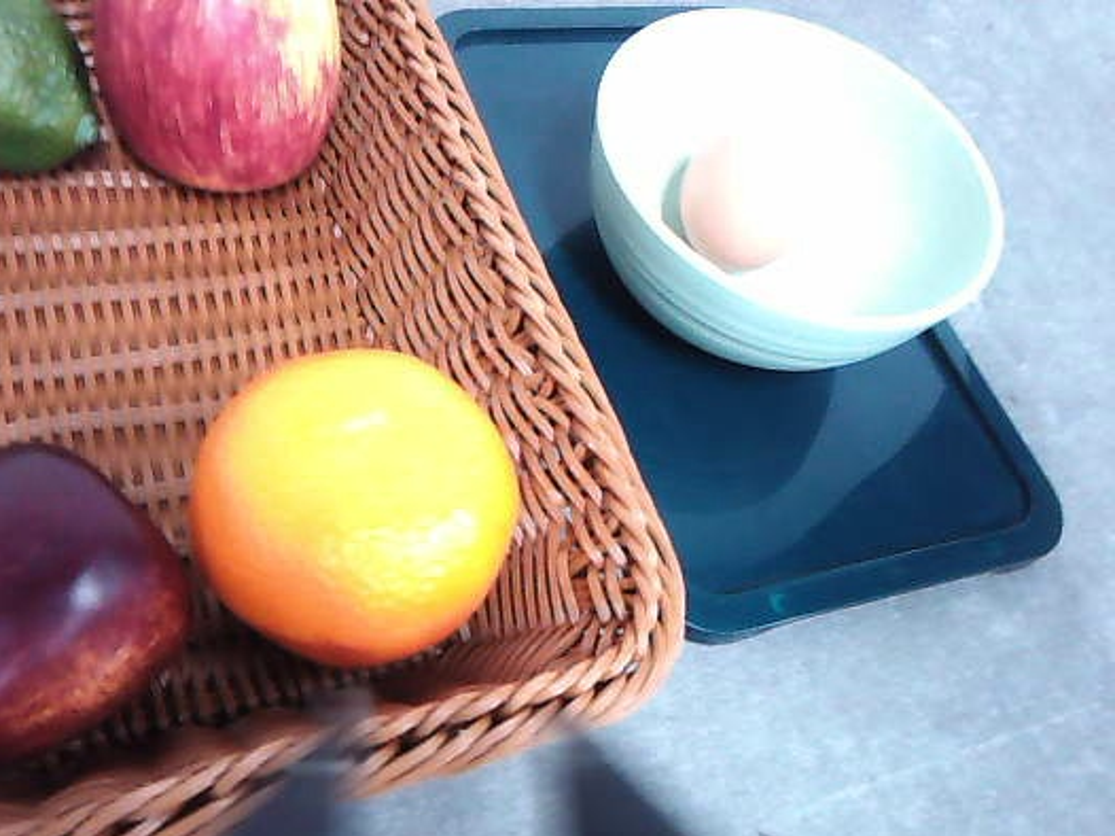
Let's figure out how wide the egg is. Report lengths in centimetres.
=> roughly 4.7 cm
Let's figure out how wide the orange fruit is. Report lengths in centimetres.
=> roughly 7.4 cm
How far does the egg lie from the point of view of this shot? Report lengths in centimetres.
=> roughly 35.7 cm
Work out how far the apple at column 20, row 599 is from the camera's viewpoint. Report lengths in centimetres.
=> roughly 18.2 cm
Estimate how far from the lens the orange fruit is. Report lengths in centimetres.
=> roughly 20.7 cm
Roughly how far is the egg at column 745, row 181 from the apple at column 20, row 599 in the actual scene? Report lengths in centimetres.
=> roughly 29.1 cm
